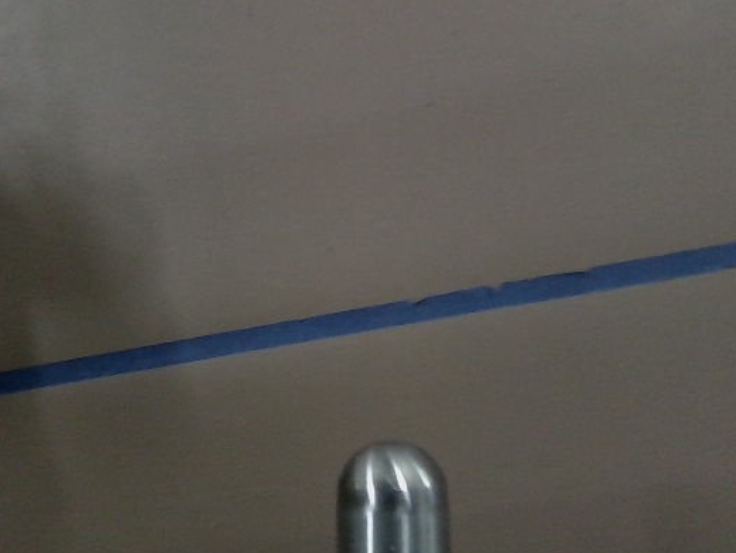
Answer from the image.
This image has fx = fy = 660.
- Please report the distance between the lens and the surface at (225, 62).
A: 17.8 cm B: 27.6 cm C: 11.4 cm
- B
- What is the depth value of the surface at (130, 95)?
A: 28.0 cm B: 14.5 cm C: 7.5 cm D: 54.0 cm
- A
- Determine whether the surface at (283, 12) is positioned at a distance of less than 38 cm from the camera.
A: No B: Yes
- B
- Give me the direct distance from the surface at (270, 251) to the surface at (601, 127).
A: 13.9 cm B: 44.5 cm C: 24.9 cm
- A
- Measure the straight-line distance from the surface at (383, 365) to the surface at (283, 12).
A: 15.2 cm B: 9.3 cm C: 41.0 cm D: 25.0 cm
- A
